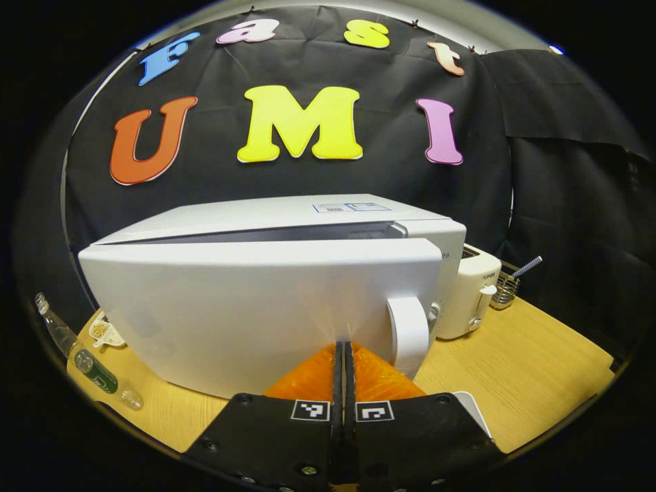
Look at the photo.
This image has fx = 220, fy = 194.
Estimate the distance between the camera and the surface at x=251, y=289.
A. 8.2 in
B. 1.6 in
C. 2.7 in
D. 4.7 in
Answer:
D. 4.7 in
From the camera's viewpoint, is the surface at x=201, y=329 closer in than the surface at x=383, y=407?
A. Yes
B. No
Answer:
B. No
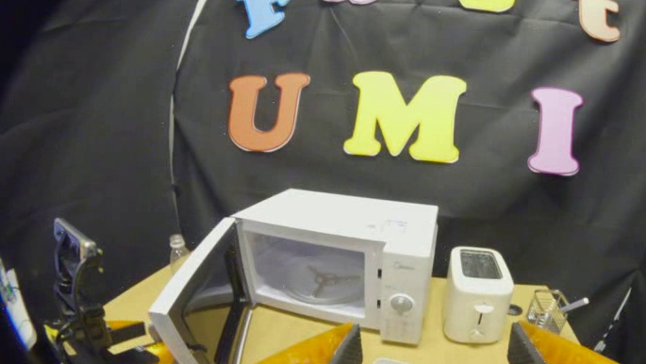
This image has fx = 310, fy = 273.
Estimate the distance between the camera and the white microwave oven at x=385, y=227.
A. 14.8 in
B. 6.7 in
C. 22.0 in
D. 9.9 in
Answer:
C. 22.0 in
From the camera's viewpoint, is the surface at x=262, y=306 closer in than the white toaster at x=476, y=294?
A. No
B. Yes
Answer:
A. No
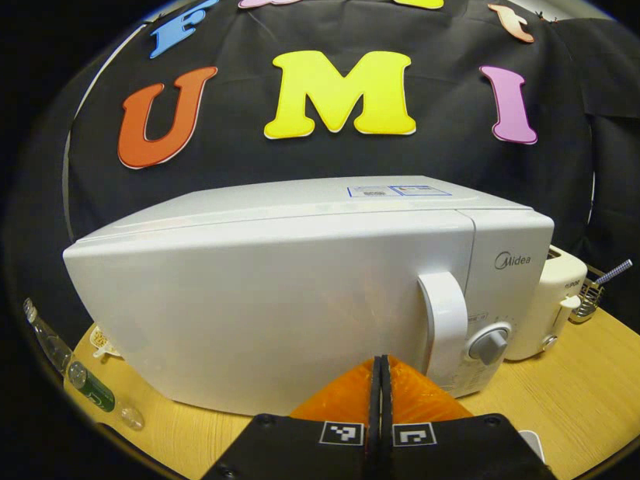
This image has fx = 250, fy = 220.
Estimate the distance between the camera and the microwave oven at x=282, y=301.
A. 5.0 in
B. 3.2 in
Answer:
A. 5.0 in
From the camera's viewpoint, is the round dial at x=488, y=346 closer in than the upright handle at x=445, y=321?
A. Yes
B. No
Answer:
B. No
